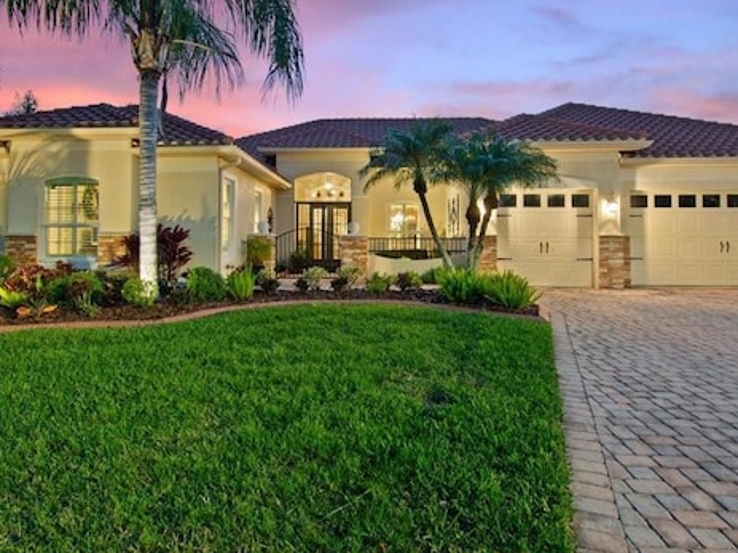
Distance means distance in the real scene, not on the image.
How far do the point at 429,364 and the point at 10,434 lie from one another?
3634 mm

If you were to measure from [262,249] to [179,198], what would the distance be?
324 cm

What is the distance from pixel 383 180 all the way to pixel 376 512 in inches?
621

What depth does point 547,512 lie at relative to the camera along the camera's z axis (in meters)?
2.77

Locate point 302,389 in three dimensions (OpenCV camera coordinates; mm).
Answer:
(-571, 950, 4666)

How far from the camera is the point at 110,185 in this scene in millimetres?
12244

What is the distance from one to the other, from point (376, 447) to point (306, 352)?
2.72 metres

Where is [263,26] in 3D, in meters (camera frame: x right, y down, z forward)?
(-1.73, -4.10, 8.74)

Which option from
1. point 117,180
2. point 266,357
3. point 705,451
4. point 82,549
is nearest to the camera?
point 82,549

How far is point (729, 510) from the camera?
3.01 meters

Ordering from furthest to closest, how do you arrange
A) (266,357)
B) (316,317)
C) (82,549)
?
(316,317), (266,357), (82,549)

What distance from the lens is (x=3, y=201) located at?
41.4 ft

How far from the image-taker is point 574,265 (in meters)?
15.5

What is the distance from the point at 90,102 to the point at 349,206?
26.9ft

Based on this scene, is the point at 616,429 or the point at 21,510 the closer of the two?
the point at 21,510

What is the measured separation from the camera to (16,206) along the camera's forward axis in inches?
489

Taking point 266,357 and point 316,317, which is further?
point 316,317

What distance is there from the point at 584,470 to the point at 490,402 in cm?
106

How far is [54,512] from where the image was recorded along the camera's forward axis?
8.70 ft

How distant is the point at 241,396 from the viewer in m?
4.49

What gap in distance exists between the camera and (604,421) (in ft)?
14.8

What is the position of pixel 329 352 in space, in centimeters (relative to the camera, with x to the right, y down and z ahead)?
(-45, 84, 608)

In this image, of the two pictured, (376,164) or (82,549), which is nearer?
(82,549)
